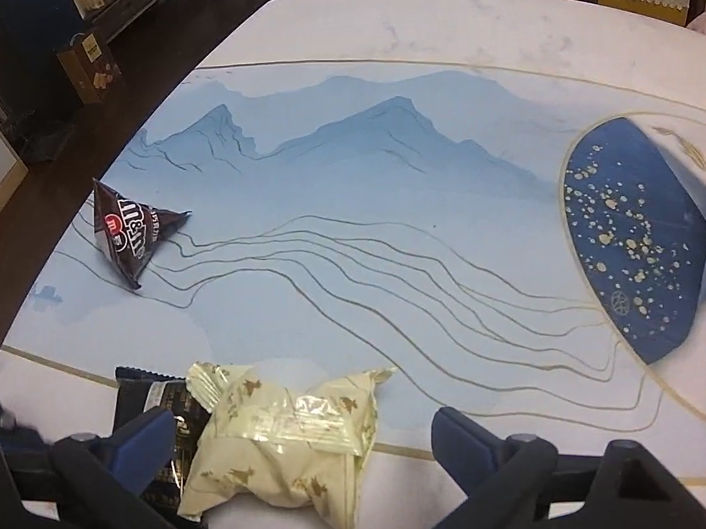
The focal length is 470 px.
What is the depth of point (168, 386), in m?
0.187
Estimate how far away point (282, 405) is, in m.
0.152
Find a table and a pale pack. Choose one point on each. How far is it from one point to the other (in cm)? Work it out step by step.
Table: at (378, 26), depth ≈ 36.6 cm
Pale pack: at (284, 441), depth ≈ 14.7 cm
Difference across the image ≈ 30.3 cm
Depth difference = 36.6 - 14.7 = 21.9 cm
Straight-line distance = sqrt(difference across the image^2 + depth difference^2) = sqrt(30.3^2 + 21.9^2) = 37.4 cm
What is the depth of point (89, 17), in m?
1.820
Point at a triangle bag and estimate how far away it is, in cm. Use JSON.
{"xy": [132, 234], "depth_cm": 23.7}
